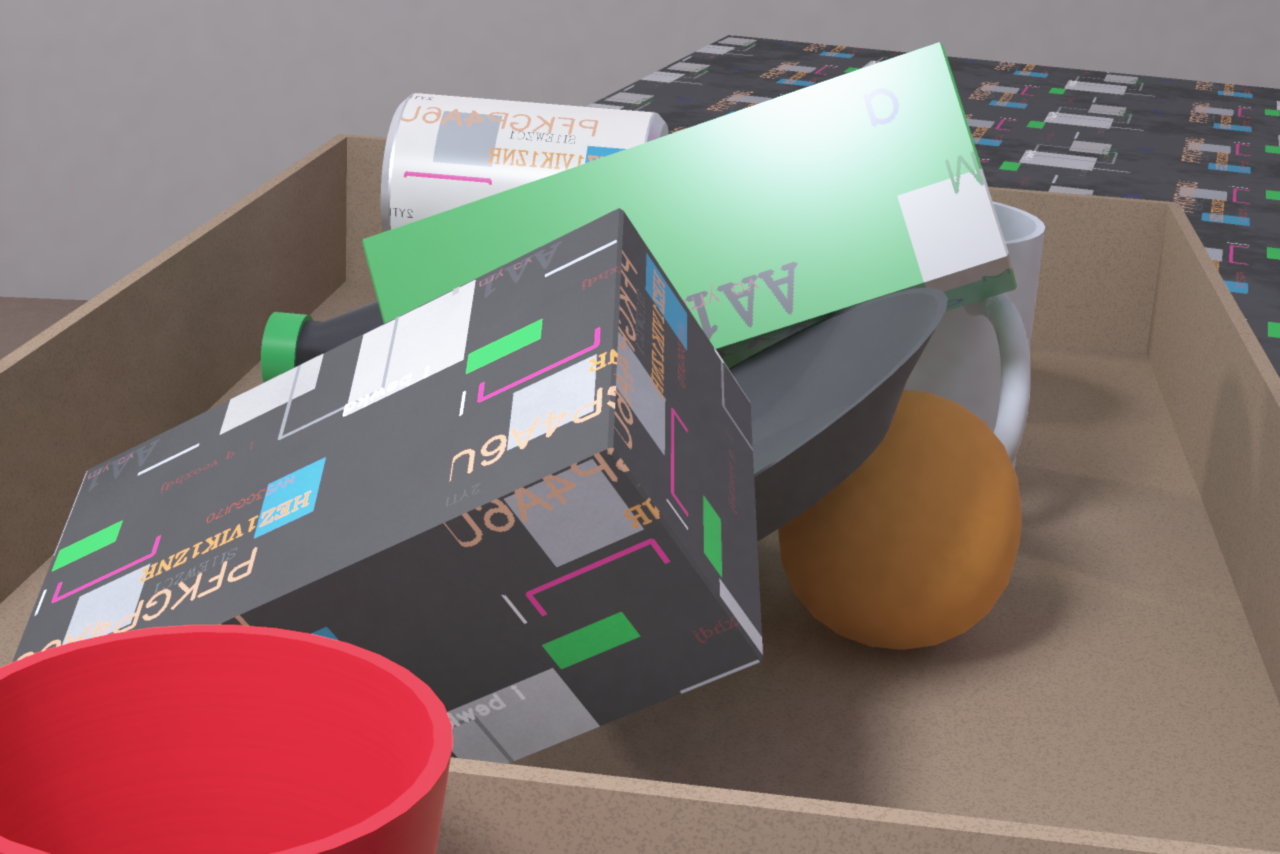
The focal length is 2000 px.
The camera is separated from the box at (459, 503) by 40.2 cm.
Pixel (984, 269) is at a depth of 62.1 cm.
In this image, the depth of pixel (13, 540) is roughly 62.2 cm.
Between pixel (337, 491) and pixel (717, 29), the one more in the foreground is pixel (337, 491).
